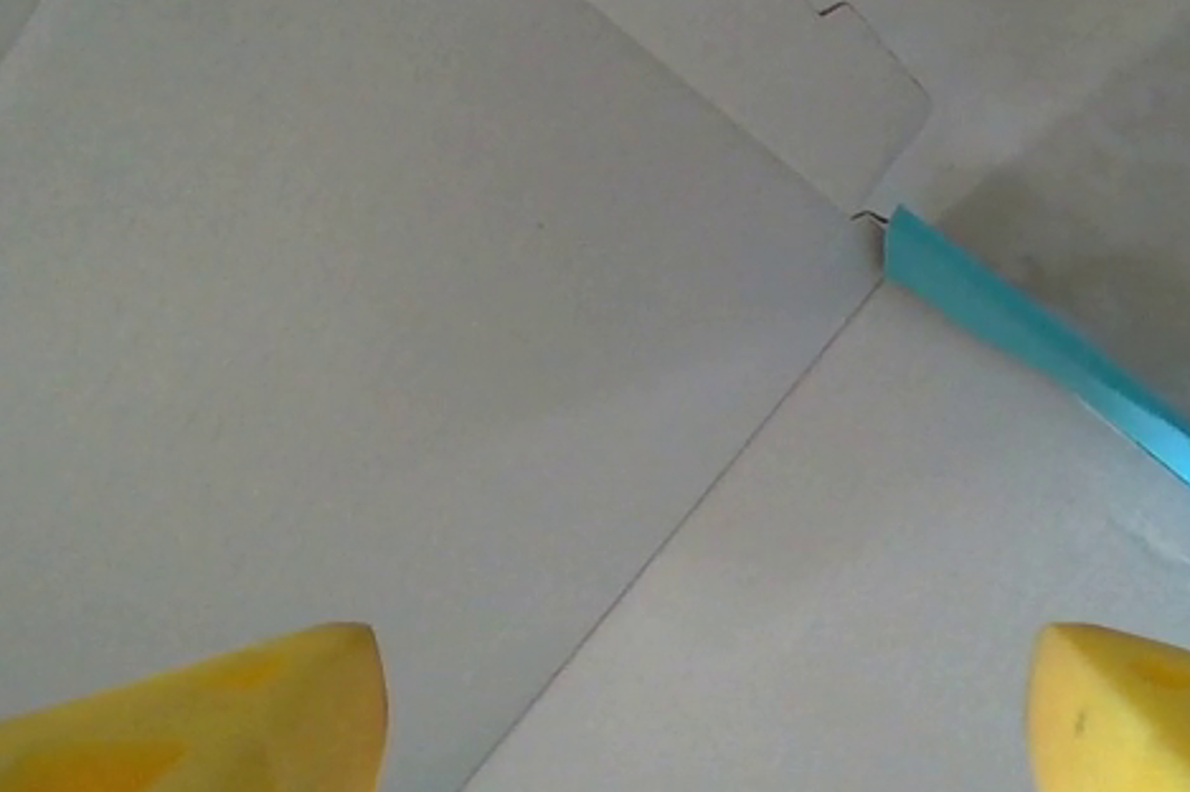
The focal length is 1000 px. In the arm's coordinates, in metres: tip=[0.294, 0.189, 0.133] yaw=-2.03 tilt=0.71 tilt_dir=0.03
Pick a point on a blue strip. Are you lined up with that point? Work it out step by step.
Blue strip: at (1158, 442)
Spot straight below the gripper: (927, 559)
Gap right in the image ~ 0.044 m
Gap up in the image ~ 0.023 m
Image right, in the arm's axes = (cos(yaw), sin(yaw)) = (cos(-2.03), sin(-2.03)) = (-0.443, -0.896)
Image up, in the arm's axes = (-sin(yaw), cos(yaw)) = (0.896, -0.443)
Move = gap right * image right + gap up * image up = 0.044 * (-0.443, -0.896) + 0.023 * (0.896, -0.443) = (0.001, -0.050) m
Goal = tip + move = (0.294, 0.189) + (0.001, -0.050) = (0.295, 0.139) m
Distance to move = sqrt(0.001**2 + (-0.050)**2) = 0.050 m
Lined up (within 0.02 m)? 0.050 >= 0.02, so no
